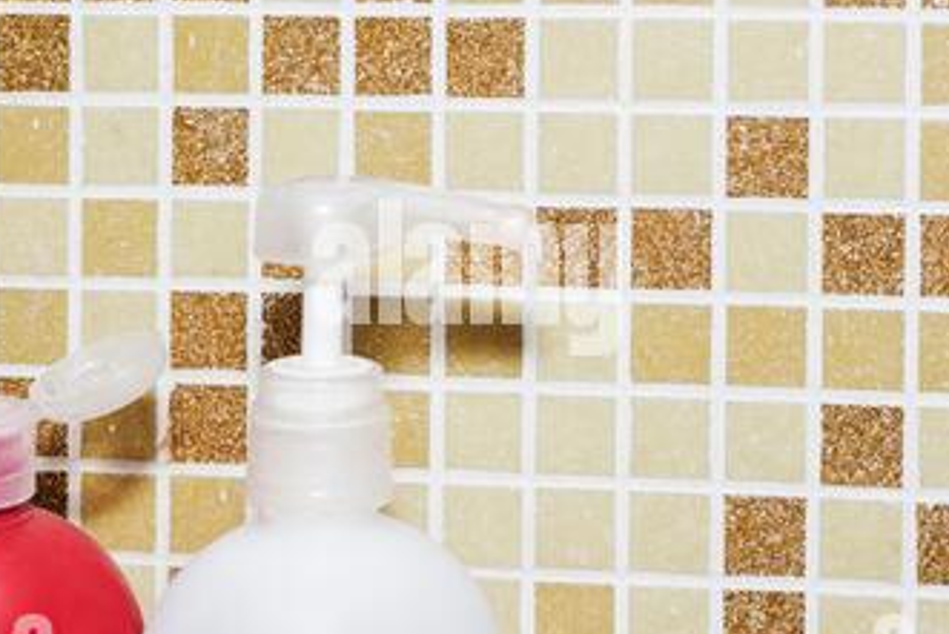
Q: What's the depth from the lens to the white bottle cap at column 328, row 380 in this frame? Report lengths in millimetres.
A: Looks like 564 mm.
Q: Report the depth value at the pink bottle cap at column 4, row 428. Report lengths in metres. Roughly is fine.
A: About 0.58 m from the camera.
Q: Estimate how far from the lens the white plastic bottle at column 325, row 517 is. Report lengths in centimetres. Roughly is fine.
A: The white plastic bottle at column 325, row 517 sits about 56 cm away.
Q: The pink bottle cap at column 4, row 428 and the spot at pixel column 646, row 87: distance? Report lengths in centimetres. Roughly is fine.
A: 18 cm
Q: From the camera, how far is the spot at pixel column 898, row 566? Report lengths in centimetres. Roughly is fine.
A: Its depth is about 64 cm.
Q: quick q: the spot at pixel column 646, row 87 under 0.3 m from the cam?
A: No
